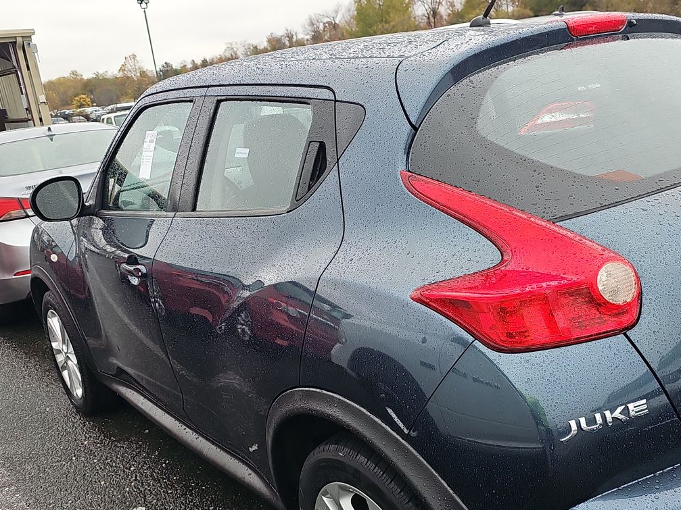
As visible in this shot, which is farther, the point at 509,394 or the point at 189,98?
the point at 189,98

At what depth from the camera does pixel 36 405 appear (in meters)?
4.54

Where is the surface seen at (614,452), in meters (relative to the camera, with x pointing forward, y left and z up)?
(1.43, -0.56, -0.40)

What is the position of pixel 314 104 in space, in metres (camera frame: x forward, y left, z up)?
(2.13, 0.07, 0.43)

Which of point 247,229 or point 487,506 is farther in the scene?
point 247,229

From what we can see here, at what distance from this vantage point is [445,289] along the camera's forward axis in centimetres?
158

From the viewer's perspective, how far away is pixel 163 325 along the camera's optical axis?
2.69 metres

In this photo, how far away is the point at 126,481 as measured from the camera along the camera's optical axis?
135 inches

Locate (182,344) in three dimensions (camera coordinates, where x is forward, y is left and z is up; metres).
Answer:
(2.58, 0.55, -0.32)

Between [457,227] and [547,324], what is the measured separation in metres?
0.31

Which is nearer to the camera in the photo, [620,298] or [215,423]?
[620,298]

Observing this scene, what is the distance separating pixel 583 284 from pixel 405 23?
80.3 m

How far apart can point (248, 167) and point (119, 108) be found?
36.4 metres

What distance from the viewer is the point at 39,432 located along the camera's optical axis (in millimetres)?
4131

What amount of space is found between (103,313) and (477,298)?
2.23 m

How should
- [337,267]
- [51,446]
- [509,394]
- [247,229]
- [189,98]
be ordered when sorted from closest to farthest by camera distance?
1. [509,394]
2. [337,267]
3. [247,229]
4. [189,98]
5. [51,446]

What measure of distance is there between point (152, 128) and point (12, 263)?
313cm

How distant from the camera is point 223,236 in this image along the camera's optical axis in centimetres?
234

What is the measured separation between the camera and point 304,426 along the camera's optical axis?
2.09 m

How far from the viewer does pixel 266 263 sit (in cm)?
211

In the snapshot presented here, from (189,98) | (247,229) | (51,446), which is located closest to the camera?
(247,229)

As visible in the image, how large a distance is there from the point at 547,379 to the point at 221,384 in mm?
1259

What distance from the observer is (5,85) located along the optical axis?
1216 inches
